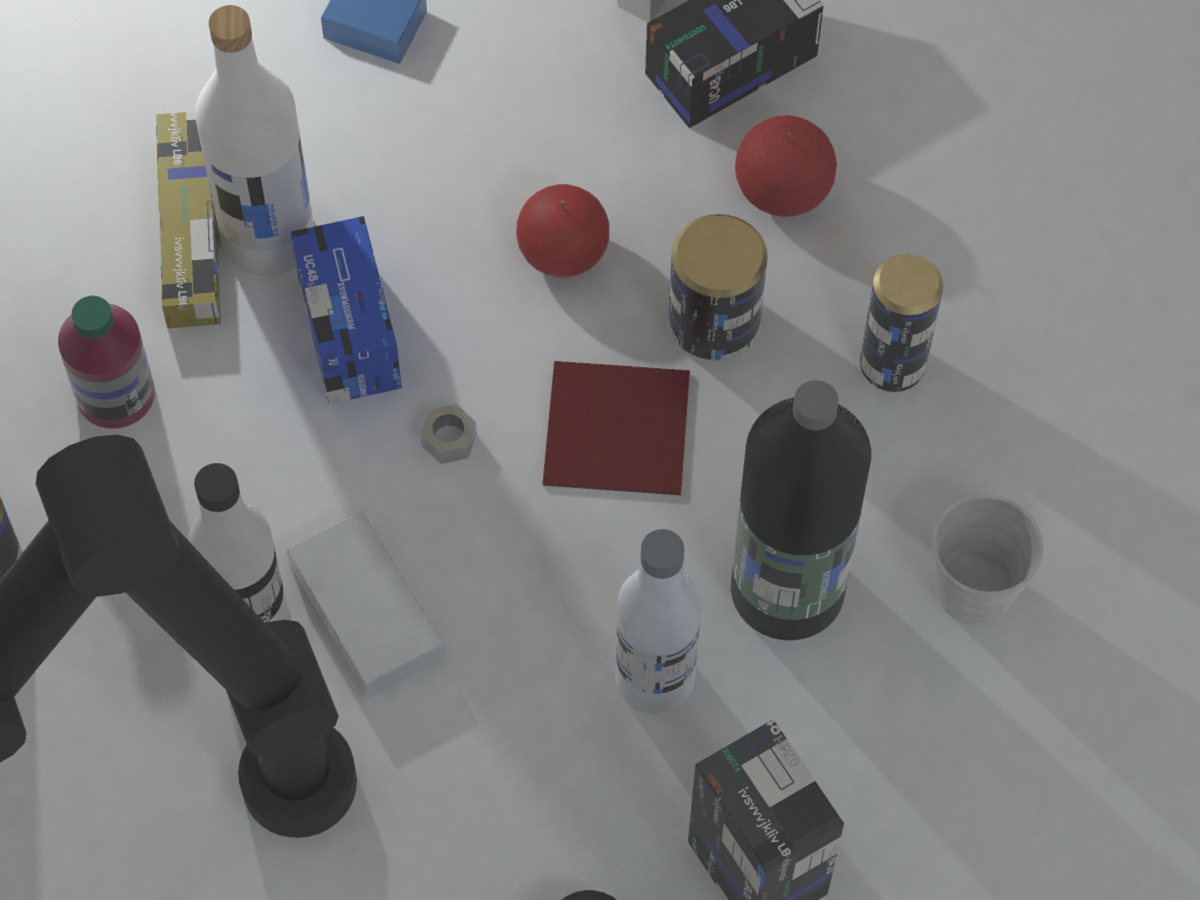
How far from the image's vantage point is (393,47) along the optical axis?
8.161ft

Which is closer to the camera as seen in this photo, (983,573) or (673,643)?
(673,643)

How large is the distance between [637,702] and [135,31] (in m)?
0.742

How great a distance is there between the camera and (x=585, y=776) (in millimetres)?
2225

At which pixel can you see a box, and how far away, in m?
(346, 310), 2.317 m

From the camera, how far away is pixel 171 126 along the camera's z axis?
2.437m

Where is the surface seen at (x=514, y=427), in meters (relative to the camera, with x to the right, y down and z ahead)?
(-0.067, -0.018, 2.355)

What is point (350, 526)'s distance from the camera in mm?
2284

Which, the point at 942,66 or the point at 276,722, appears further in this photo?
the point at 942,66

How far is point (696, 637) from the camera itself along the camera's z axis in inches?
85.12

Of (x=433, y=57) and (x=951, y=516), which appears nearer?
(x=951, y=516)

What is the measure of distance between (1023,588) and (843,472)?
240 mm

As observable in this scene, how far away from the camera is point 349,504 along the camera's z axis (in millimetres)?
2324

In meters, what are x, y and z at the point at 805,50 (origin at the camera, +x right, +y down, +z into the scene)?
(0.171, -0.333, 2.492)

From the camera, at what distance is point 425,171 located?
2.460m

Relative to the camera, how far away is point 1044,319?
240.1 cm

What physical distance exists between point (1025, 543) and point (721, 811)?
0.352 m

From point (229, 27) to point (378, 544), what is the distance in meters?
0.407
